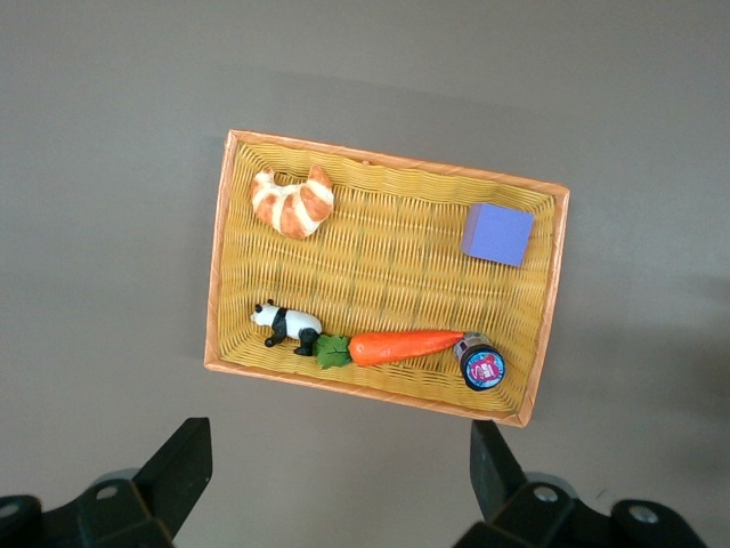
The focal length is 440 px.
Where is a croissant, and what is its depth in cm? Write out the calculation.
Pixel: (294, 210)
Edges: (254, 205), (333, 199)
Span in the image = √((333 − 254)² + (205 − 199)²) = 79 px
Physical span ≈ 9.6 cm
Depth = focal length × physical span / span in the image = 440 × 9.6 / 79 = 53.5 cm
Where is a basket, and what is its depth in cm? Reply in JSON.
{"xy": [383, 267], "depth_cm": 56.8}
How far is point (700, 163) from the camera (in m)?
0.54
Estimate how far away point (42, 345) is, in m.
0.60
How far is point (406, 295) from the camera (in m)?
0.57
